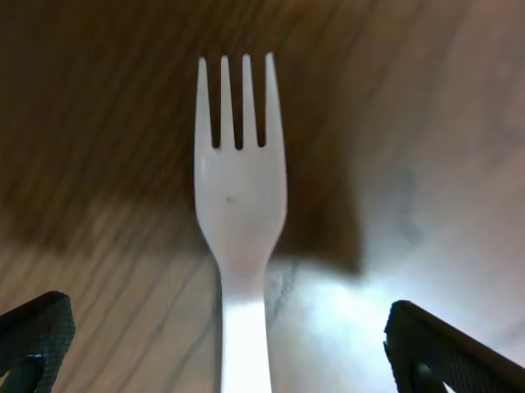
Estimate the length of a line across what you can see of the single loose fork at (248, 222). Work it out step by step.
Physical span ~ 2.5 cm
Opposite edges: (198, 222), (284, 222)
Span in pixels = 284 - 198 = 86 px
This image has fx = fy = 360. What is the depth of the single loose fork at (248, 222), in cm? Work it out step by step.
Distance from the camera = focal length * physical span / span in pixels = 360 * 2.5 / 86 = 10.5 cm
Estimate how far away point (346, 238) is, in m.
0.104
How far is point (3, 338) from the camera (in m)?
0.071
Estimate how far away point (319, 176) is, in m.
0.099
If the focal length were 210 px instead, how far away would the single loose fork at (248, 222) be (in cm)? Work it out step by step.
Distance from the camera = focal length * physical span / span in pixels = 210 * 2.5 / 86 = 6.1 cm
